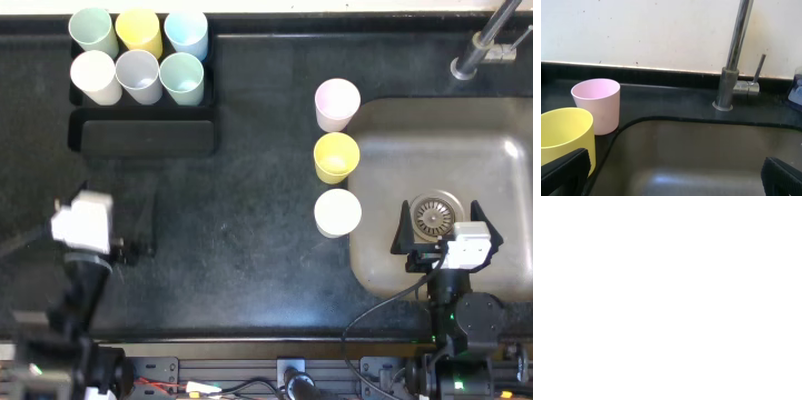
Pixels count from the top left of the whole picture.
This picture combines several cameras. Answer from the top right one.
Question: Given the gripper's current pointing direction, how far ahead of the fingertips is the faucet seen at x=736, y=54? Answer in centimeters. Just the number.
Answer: 30.0

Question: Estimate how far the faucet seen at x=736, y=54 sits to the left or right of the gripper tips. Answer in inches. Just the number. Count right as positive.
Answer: +4.7

